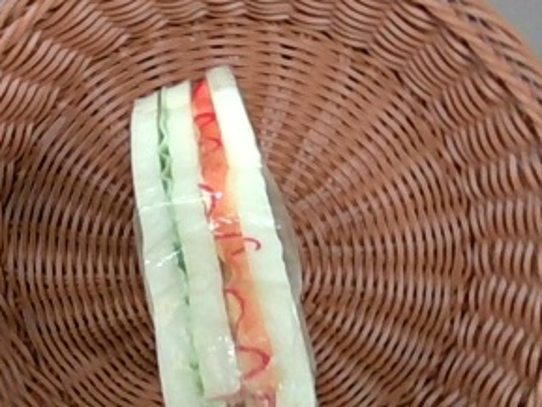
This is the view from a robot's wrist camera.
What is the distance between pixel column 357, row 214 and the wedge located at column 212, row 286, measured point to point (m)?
0.105m
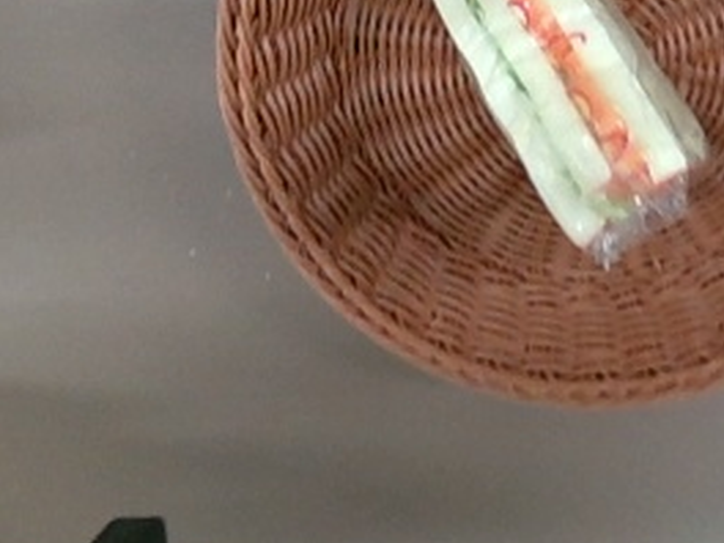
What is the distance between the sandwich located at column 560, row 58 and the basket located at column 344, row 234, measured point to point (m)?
0.141m
